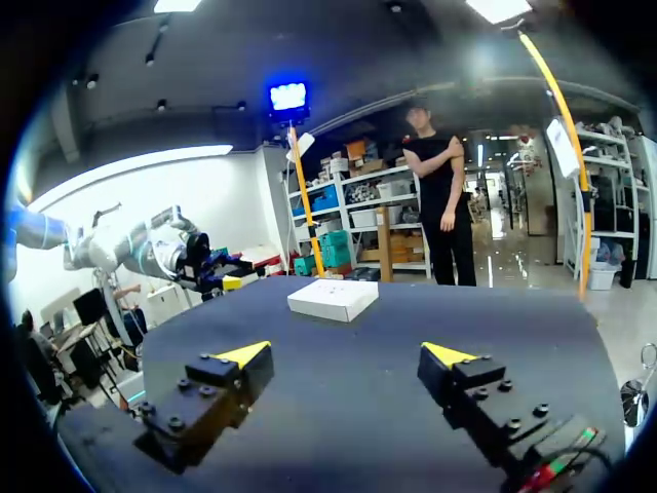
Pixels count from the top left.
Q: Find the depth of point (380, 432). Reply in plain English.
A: The distance between the lens and point (380, 432) is 0.19 meters.
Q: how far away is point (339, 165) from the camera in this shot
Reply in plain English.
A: Point (339, 165) lies at roughly 2.86 meters from the camera.
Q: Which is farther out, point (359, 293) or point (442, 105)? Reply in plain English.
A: Seen from the camera, of point (359, 293) and point (442, 105) the further one is point (442, 105).
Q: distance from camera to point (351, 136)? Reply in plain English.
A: The depth of point (351, 136) is 3.25 meters.
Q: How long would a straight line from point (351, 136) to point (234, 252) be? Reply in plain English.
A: The vector from point (351, 136) to point (234, 252) has a length of 2.81 meters.
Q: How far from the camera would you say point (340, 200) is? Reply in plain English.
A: Measured from the camera, point (340, 200) is 3.05 meters away.
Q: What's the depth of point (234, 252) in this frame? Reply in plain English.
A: Relative to the camera, point (234, 252) sits at a depth of 3.28 meters.
